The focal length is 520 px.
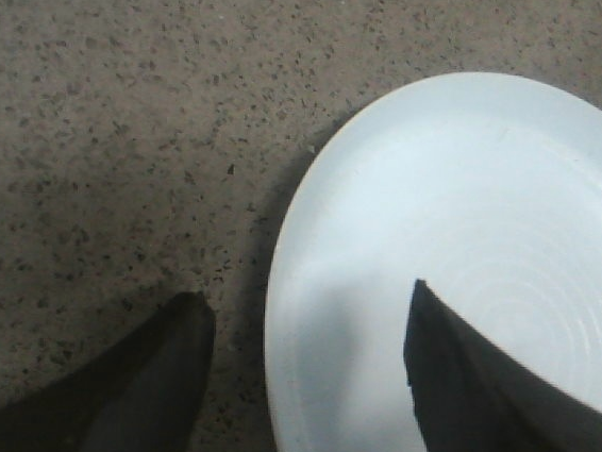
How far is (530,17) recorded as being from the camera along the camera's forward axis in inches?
9.09

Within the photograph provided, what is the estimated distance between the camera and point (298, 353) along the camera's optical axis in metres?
0.14

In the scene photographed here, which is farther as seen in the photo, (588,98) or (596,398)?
(588,98)

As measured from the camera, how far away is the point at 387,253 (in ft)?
0.55

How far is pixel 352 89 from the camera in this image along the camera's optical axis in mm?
187

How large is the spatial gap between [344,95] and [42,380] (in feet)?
0.42

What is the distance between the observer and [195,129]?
0.535ft

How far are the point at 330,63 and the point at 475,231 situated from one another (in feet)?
0.26

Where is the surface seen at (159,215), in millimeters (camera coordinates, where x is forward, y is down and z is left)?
(152, -3, 41)

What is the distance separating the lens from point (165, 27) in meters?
0.17

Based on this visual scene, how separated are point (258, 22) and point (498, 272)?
0.396ft

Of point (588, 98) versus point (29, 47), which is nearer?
point (29, 47)

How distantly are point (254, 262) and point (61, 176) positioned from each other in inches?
2.32

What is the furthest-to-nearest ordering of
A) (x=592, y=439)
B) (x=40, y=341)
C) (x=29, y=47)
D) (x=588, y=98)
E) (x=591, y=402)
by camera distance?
(x=588, y=98), (x=591, y=402), (x=29, y=47), (x=40, y=341), (x=592, y=439)

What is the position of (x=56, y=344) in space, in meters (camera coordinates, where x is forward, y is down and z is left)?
(0.134, 0.030, 0.061)

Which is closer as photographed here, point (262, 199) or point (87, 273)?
point (87, 273)

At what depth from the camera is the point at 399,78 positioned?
195 mm

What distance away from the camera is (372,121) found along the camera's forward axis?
16.1 centimetres

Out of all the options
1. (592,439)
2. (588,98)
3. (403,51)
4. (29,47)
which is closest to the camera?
(592,439)

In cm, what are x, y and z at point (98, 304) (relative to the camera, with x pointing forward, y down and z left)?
(14.0, 2.1, 5.3)

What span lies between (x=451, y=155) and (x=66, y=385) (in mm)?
146

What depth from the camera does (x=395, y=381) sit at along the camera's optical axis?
157 millimetres

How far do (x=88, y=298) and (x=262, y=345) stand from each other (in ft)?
0.16
